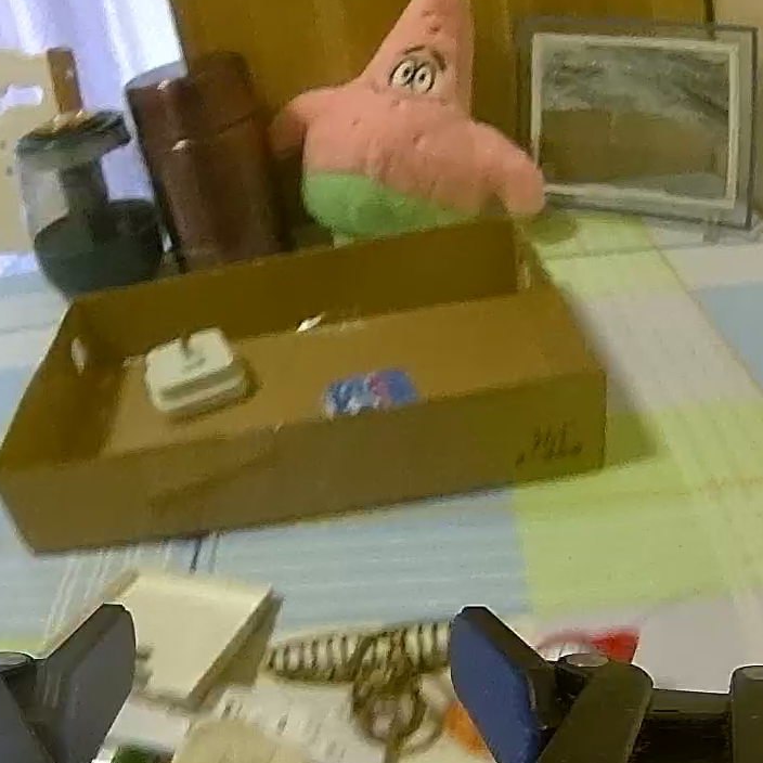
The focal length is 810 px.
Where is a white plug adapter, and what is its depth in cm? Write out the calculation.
Position in the image: (196, 376)
Endpoints: (147, 391), (240, 359)
Apparent span = sqrt((240 - 147)**2 + (391 - 359)**2) = 98 px
Actual span ~ 6.6 cm
Distance = focal length * actual span / apparent span = 810 * 6.6 / 98 = 54.6 cm
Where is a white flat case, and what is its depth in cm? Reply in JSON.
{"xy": [203, 632], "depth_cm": 37.8}
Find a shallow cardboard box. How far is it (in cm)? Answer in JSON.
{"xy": [295, 469], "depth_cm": 42.0}
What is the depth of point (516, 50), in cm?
65.1
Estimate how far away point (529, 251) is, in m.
0.519
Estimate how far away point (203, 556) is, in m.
0.438
